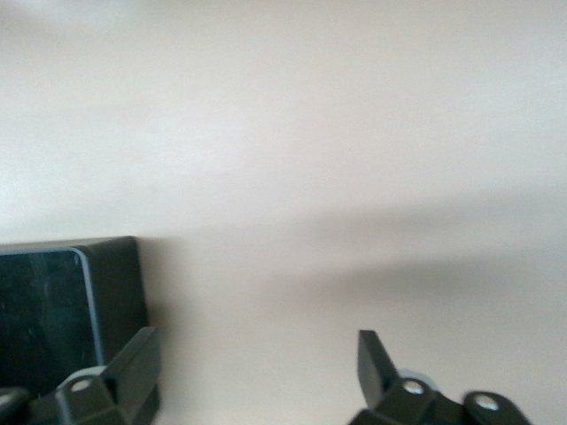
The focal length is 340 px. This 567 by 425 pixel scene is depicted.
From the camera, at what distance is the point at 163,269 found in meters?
0.390

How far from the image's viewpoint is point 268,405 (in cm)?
39.6

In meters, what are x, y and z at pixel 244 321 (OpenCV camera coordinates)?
(-0.047, 0.122, 0.388)

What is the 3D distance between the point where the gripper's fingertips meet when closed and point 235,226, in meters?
0.223

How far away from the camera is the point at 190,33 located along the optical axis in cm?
35.9

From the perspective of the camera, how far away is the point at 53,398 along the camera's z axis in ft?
0.347

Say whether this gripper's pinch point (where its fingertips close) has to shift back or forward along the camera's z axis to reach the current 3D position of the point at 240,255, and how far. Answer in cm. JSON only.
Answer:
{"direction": "forward", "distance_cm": 21.6}

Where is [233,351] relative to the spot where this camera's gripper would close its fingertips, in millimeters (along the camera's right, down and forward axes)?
(-49, 98, 229)

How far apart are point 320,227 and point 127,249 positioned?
0.206 m

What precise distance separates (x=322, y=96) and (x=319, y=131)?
0.036 m

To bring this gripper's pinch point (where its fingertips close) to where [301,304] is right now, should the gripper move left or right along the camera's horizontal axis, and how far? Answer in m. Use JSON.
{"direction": "right", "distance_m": 0.028}

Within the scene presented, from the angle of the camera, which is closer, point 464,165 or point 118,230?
point 464,165

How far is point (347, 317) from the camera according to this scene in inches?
14.82

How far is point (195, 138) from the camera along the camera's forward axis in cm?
37.0

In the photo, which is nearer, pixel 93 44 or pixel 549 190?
pixel 549 190

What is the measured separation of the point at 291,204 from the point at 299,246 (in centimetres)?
4.6

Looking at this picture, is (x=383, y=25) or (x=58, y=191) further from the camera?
(x=58, y=191)

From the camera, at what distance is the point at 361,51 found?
13.61 inches

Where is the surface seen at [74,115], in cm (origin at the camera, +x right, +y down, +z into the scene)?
(-23.6, -11.0, 38.0)

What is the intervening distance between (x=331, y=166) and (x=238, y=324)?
0.204m

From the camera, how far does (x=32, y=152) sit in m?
0.389

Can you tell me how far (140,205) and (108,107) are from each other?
113mm

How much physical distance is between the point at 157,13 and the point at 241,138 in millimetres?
159

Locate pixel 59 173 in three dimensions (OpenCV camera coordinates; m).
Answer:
(-0.259, -0.046, 0.389)

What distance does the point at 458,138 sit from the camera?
34.6 centimetres
